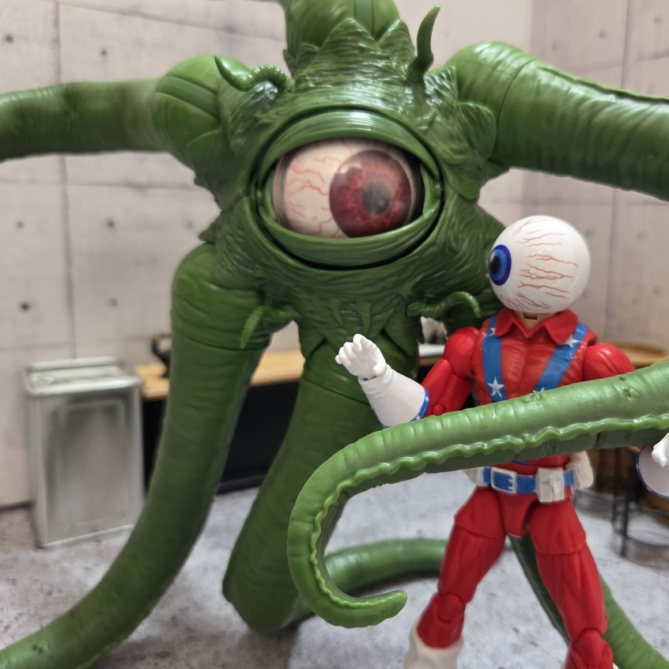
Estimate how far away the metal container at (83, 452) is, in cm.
31.5
